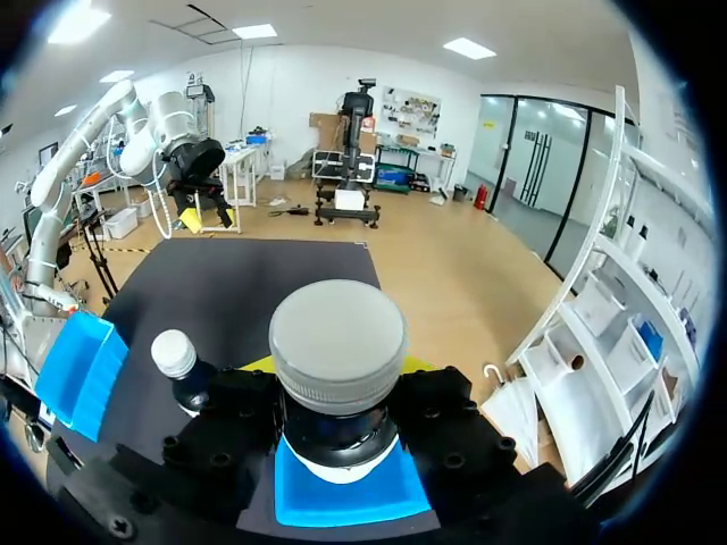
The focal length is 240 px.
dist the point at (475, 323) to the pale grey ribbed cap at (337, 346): 1.8 m
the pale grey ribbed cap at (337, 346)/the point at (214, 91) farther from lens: the point at (214, 91)
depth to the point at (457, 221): 3.0 m
